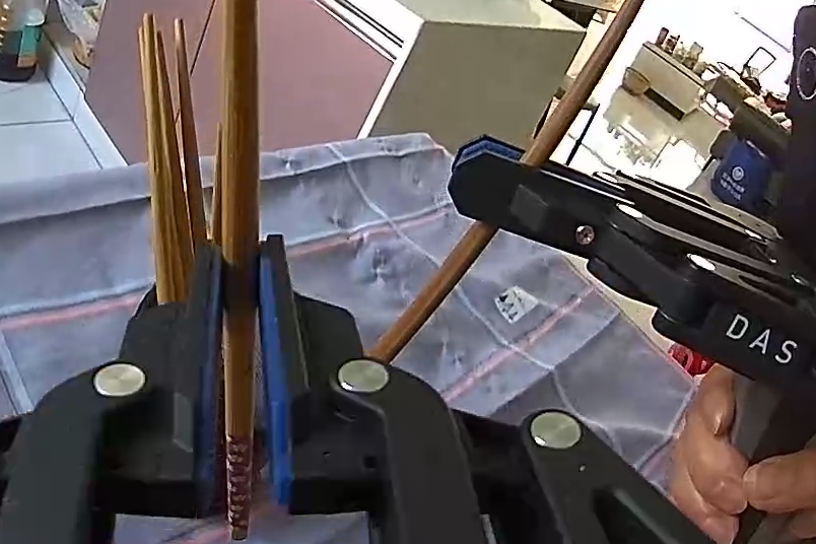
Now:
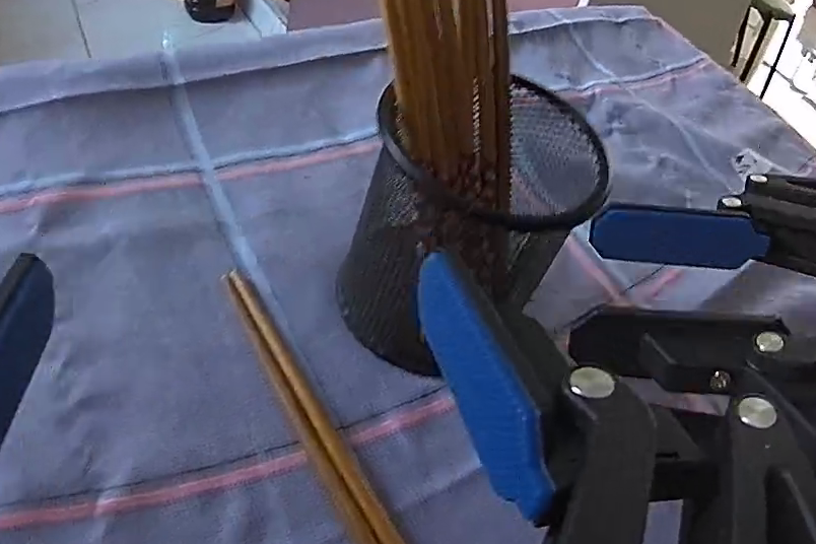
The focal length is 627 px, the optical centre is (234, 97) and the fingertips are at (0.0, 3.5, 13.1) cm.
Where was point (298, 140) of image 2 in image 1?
[75, 290]
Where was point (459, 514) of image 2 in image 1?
out of view
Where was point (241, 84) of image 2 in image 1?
[24, 230]
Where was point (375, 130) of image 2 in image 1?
[145, 282]
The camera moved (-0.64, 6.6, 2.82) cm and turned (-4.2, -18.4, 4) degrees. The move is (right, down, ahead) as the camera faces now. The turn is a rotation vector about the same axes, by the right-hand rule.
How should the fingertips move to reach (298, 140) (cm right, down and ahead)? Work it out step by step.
Match in image 1: (75, 290)
Lens distortion: too large to triangulate
Estimated depth ≈ 33.7 cm
Right of the camera = (x - centre x) * depth / focal length = (298 - 234) * 33.7 / 627 = 3.4 cm
Down from the camera = (y - centre y) * depth / focal length = (140 - 97) * 33.7 / 627 = 2.3 cm
Offset = (right, down, depth) - fingertips = (3.4, 2.3, 33.7) - (0.0, 3.5, 13.1) = (3.4, -1.2, 20.6) cm
Between the fingers? no
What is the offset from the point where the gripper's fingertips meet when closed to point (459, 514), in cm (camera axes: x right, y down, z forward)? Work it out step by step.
Match in image 1: out of view, so can't triangulate
Estimated depth ≈ 17.6 cm
Right of the camera ≈ 8.0 cm
Down from the camera ≈ 14.8 cm
Offset = (right, down, depth) - fingertips = (8.0, 14.8, 17.6) - (0.0, 3.5, 13.1) = (8.0, 11.3, 4.5) cm
Between the fingers? no
